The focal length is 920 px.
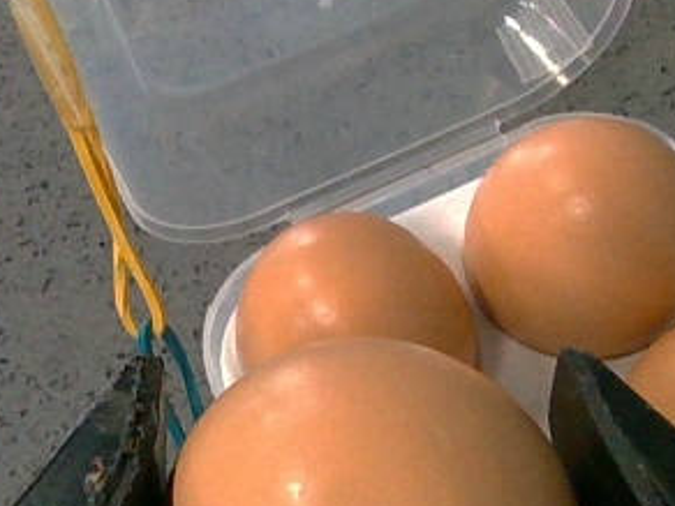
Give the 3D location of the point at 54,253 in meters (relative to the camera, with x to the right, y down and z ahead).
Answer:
(-0.073, 0.000, 0.234)

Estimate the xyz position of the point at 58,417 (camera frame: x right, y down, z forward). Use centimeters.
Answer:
(-6.3, 3.7, 20.8)

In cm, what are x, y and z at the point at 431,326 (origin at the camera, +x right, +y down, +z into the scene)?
(1.5, 1.2, 15.4)

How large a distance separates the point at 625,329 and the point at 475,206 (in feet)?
0.11

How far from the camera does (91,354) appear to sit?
0.709ft

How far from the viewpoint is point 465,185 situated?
7.24 inches

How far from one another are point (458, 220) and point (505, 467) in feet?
0.34

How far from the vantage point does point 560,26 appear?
0.19 m

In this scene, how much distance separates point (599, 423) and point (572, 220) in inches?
2.91

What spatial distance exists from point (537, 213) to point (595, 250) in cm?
1.1

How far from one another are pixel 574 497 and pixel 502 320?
0.08m

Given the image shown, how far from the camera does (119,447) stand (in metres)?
0.08

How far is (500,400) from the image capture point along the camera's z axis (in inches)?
3.45

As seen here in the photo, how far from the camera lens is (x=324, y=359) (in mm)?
88

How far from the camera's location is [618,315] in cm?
15.8

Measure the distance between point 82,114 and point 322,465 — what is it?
7.7 centimetres

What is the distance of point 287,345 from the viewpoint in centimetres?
15.0

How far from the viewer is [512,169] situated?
0.542 ft
